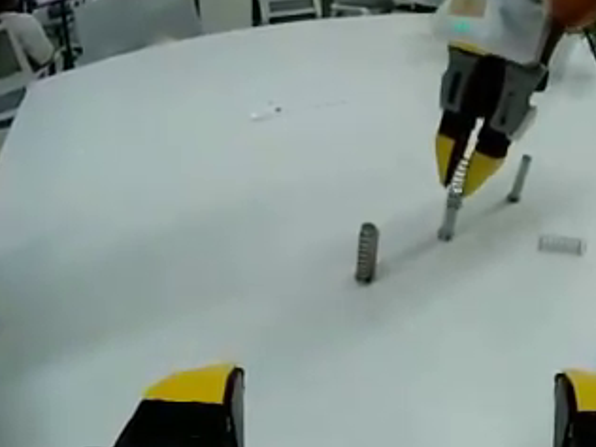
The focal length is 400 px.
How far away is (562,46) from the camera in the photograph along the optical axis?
2.275 ft

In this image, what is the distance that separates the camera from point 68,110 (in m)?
0.682

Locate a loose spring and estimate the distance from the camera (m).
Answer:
(562, 248), 0.339 m

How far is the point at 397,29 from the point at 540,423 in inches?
44.82

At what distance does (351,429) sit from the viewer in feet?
0.772

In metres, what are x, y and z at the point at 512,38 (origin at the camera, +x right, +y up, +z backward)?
(0.129, 0.118, -0.204)

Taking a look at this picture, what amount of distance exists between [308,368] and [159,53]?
929 mm

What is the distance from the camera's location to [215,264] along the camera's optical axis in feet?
1.183

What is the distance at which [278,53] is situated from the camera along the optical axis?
85.7 centimetres

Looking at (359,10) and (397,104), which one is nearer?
(397,104)

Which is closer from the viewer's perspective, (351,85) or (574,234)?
(574,234)

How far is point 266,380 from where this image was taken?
0.269 meters

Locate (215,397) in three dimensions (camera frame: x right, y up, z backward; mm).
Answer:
(-23, -44, -96)

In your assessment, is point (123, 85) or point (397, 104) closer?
point (397, 104)

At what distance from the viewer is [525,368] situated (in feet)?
0.814

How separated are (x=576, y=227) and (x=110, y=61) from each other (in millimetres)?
1092

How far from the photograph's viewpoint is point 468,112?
29.6 cm

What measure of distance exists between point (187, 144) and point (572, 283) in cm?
49.7
